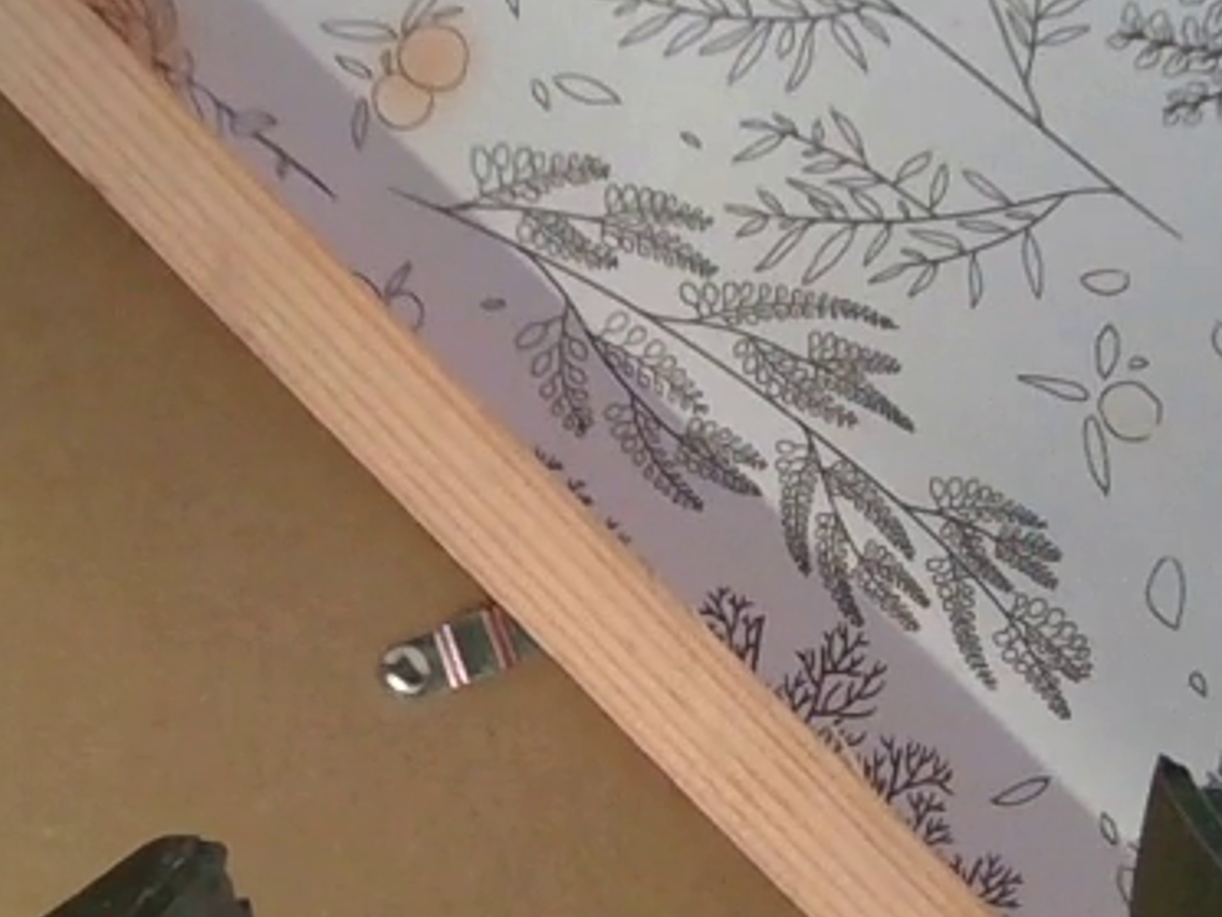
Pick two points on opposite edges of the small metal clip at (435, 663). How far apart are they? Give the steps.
Actual span ≈ 1.9 cm
Edges: (384, 686), (519, 626)
Apparent span = sqrt((519 - 384)^2 + (686 - 626)^2) = 148 px
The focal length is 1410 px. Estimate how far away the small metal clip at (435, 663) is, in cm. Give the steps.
Distance = focal length * actual span / apparent span = 1410 * 1.9 / 148 = 18.1 cm
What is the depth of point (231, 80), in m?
0.198
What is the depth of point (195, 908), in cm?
8.6
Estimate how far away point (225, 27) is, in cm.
19.9
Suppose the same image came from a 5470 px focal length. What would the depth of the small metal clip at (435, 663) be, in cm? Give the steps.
Distance = focal length * actual span / apparent span = 5470 * 1.9 / 148 = 70.2 cm
